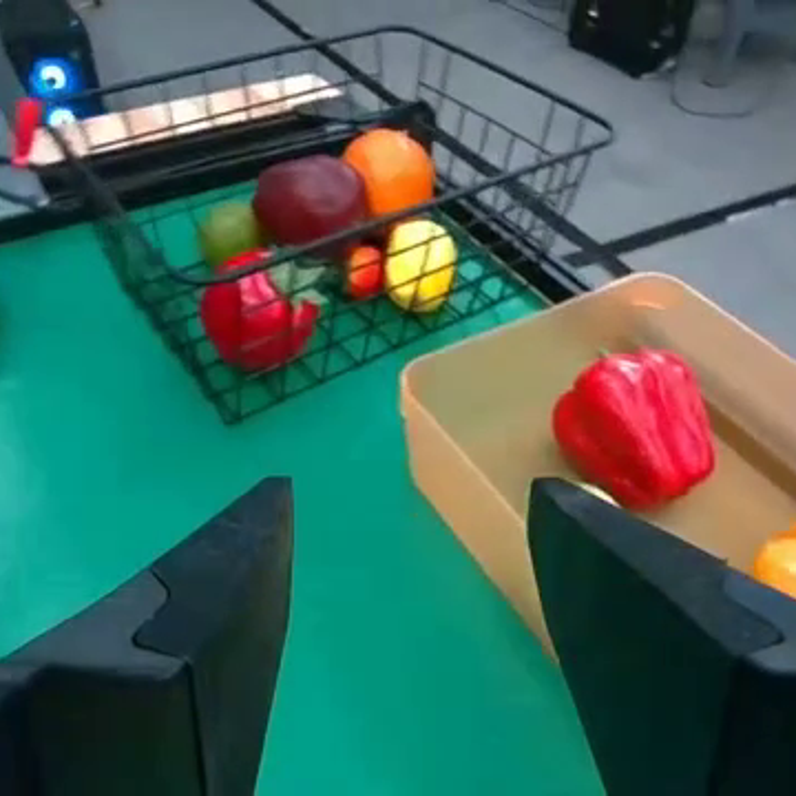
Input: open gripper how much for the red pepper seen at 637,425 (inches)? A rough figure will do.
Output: 3
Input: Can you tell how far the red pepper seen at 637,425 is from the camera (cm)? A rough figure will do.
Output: 34
